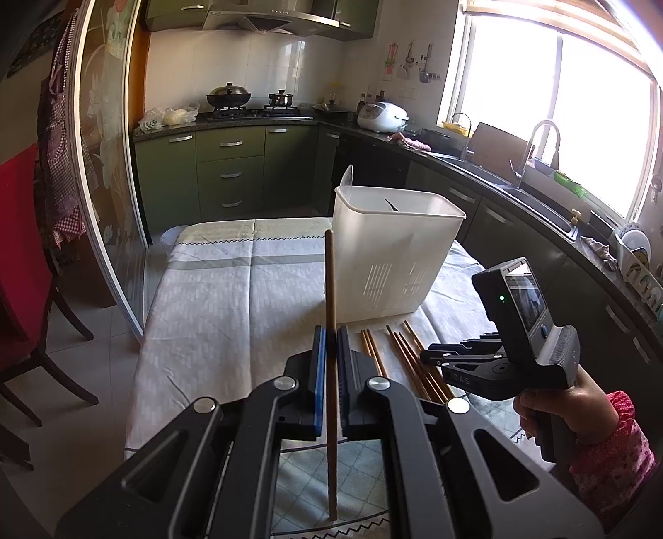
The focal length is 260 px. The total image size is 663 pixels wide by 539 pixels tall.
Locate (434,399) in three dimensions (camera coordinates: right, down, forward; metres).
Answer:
(0.117, 0.141, 0.241)

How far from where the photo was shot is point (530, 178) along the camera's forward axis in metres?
1.00

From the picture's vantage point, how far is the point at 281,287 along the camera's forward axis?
35.5cm

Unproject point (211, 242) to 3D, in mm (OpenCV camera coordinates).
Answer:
(-210, -51, 418)

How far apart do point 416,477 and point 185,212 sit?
184.8 cm

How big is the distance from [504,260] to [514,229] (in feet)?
0.41

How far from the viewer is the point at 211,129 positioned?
128.0cm

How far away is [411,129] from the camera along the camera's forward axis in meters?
1.49

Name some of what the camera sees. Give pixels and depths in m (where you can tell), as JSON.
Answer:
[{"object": "pink patterned sleeve", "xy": [613, 447]}, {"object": "white holder", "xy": [394, 265], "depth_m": 0.271}, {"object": "dark chopstick", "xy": [330, 282]}]

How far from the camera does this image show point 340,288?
277 millimetres

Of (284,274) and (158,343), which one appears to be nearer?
(158,343)

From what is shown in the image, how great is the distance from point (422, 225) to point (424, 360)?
0.525 feet

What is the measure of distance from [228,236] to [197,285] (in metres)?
0.13

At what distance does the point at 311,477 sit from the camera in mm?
169

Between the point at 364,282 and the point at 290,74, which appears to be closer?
the point at 364,282

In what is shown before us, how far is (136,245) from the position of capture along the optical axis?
1.14m

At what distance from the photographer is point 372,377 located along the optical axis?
80 millimetres

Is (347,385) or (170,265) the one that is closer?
(347,385)
